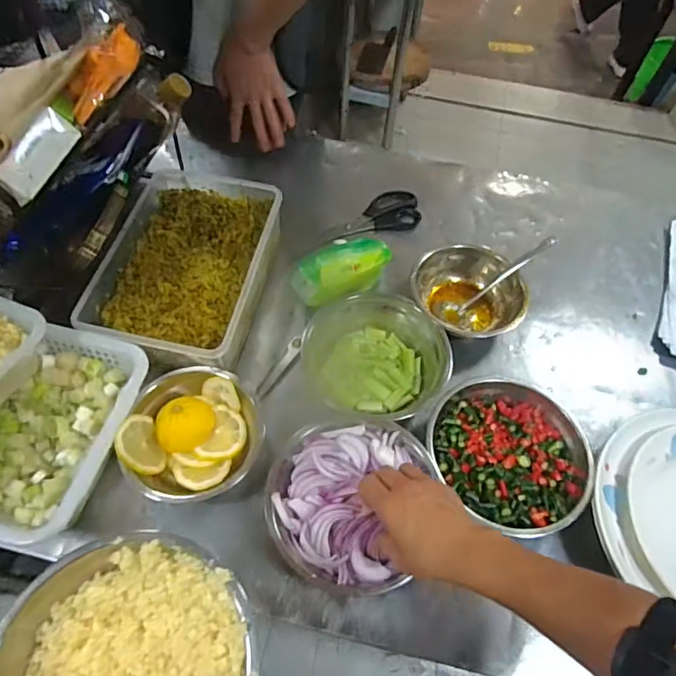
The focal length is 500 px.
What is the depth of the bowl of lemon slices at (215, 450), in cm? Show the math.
Edges: (116, 435), (264, 434)
Physical size ~ 17.6 cm
Size in the image = sqrt((264 - 116)**2 + (435 - 434)**2) = 148 px
Distance = focal length * physical size / size in the image = 500 * 17.6 / 148 = 59.5 cm
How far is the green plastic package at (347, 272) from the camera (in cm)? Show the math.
Edges: (291, 286), (390, 251)
Physical size ~ 14.8 cm
Size in the image = sqrt((390 - 291)**2 + (286 - 251)**2) = 105 px
Distance = focal length * physical size / size in the image = 500 * 14.8 / 105 = 70.5 cm
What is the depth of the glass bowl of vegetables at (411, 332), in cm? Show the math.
Edges: (301, 358), (453, 359)
Physical size ~ 19.4 cm
Size in the image = sqrt((453 - 301)**2 + (359 - 358)**2) = 152 px
Distance = focal length * physical size / size in the image = 500 * 19.4 / 152 = 63.8 cm
